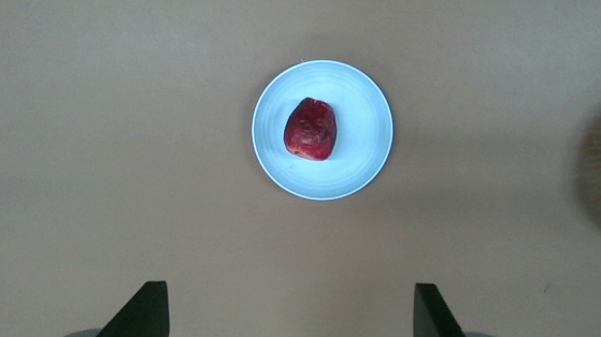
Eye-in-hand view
Question: which direction should the robot hand go, and how much, to face the apple straight on
In cm, please. Positive means right and down.
Answer: (+0.2, -5.6)

Question: What advance is still needed to bring the fingertips level with the apple in cm?
Answer: 36.6

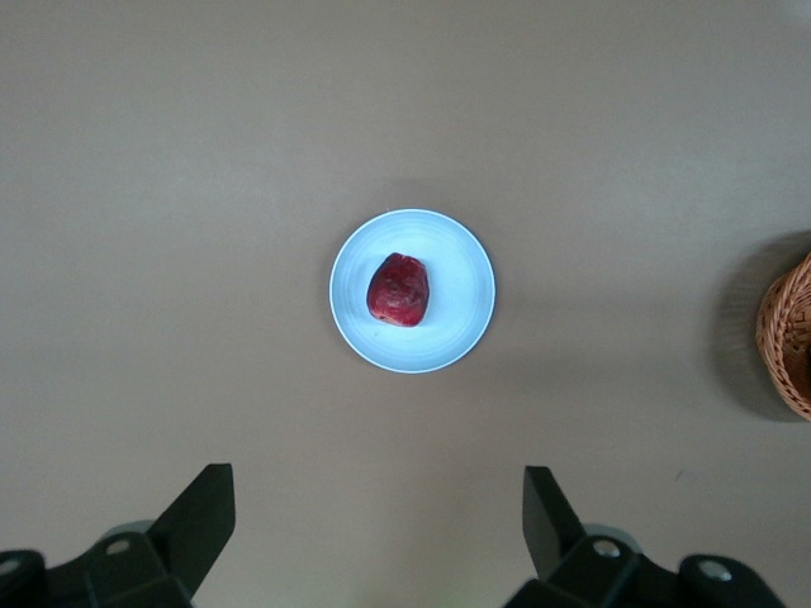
Question: What advance is still needed to bring the fingertips level with the apple in cm?
Answer: 36.5

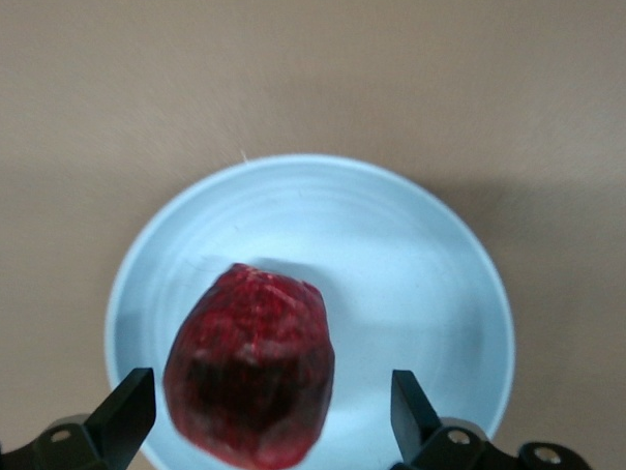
Question: What advance is still needed to bring the fingertips level with the blue plate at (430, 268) in cm?
Answer: 4.0

